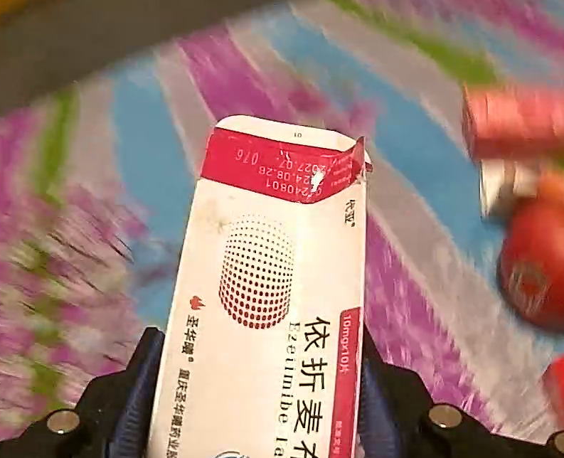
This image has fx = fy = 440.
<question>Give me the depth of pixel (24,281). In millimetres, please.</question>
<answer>345 millimetres</answer>
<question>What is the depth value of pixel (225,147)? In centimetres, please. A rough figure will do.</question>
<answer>14 centimetres</answer>
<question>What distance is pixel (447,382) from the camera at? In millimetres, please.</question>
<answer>235 millimetres</answer>
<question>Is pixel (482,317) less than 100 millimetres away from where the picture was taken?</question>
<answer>No</answer>
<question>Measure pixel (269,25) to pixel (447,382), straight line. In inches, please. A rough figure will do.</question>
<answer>23 inches</answer>
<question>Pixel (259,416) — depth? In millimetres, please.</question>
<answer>98 millimetres</answer>
